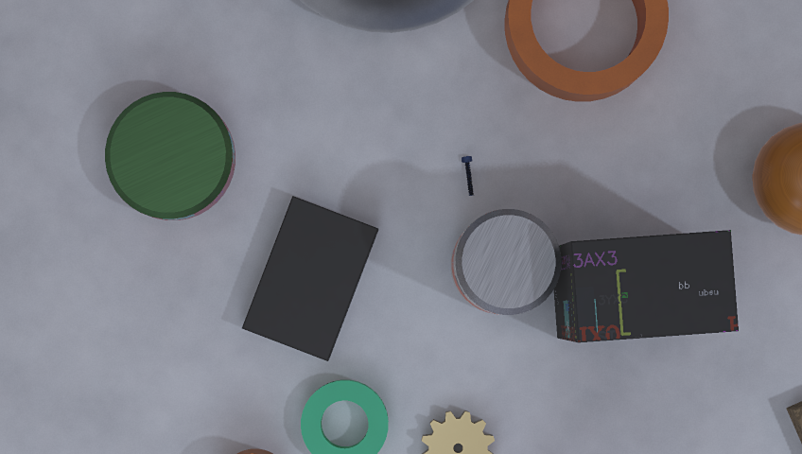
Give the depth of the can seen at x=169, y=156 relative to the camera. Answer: 1.34 m.
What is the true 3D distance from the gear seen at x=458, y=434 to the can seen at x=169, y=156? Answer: 0.27 m.
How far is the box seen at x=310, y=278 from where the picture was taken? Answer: 1.35 m.
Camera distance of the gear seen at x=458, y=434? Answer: 1.35 m.
